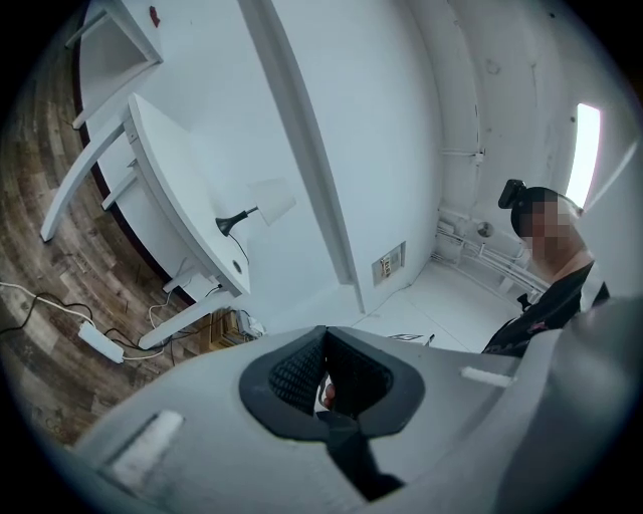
Check whether the distance from the camera to the spot at (403,320) is below 3 m. Answer: yes
Looking at this photo, what's the depth of the spot at (419,232)? Roughly is fine. Answer: roughly 1.8 m
The spot at (446,273) nearer to the lens than the spot at (330,308)? Answer: no
i need the depth for the spot at (363,160)
Roughly is fine. Answer: roughly 1.0 m
The spot at (246,319) — depth? Roughly is fine. Answer: roughly 1.1 m
